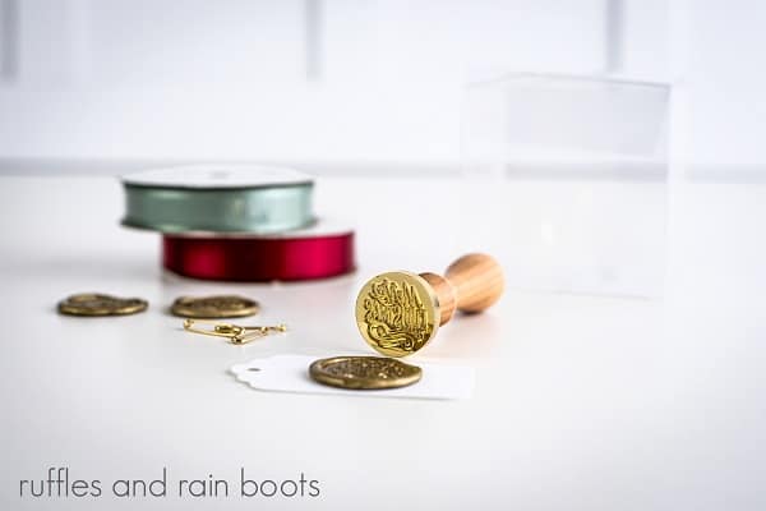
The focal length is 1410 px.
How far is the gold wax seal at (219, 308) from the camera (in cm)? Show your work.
Edge pixels: (168, 309), (259, 306)
True size ≈ 3.1 cm
Size in the image = √((259 - 168)² + (309 - 306)²) = 91 px
Depth = focal length · true size / size in the image = 1410 · 3.1 / 91 = 48.0 cm
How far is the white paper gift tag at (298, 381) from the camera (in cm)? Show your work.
Edge pixels: (229, 370), (474, 381)
True size ≈ 7.0 cm
Size in the image = √((474 - 229)² + (381 - 370)²) = 245 px
Depth = focal length · true size / size in the image = 1410 · 7.0 / 245 = 40.3 cm
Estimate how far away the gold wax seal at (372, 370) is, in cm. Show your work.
Edge pixels: (308, 373), (422, 373)
True size ≈ 3.2 cm
Size in the image = 422 - 308 = 114 px
Depth = focal length · true size / size in the image = 1410 · 3.2 / 114 = 39.6 cm
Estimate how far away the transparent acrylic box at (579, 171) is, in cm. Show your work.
Edge pixels: (566, 75), (566, 291)
True size ≈ 8.3 cm
Size in the image = 291 - 75 = 216 px
Depth = focal length · true size / size in the image = 1410 · 8.3 / 216 = 54.2 cm
